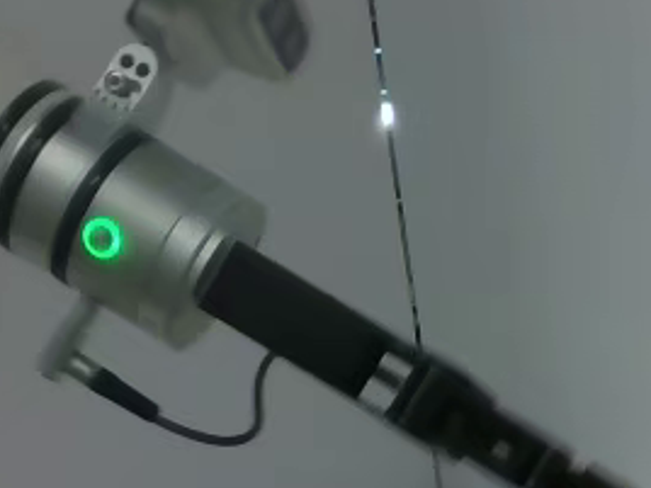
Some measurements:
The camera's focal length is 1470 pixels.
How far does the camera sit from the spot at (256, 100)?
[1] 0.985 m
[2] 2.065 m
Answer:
[1]
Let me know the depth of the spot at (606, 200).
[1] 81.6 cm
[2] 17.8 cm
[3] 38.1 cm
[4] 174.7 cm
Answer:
[1]
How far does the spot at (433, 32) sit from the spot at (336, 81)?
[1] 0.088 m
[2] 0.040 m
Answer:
[1]
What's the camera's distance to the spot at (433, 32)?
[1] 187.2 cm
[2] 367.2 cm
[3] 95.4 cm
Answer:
[3]
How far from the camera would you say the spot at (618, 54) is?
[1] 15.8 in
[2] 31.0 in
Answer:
[2]
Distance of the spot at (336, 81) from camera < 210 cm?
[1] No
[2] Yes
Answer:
[2]
